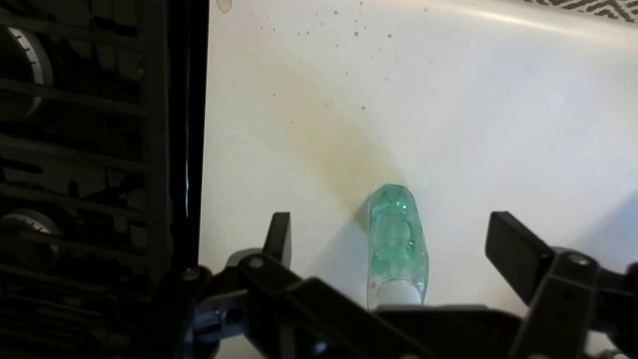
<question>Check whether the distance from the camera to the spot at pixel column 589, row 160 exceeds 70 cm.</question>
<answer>no</answer>
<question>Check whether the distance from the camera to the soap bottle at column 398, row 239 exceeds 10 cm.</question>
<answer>yes</answer>
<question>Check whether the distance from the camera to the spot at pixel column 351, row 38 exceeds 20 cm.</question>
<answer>yes</answer>
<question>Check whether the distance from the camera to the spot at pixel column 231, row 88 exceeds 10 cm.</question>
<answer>yes</answer>
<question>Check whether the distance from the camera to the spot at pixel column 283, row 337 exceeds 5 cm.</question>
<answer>yes</answer>
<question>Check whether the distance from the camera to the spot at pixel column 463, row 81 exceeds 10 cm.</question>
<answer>yes</answer>
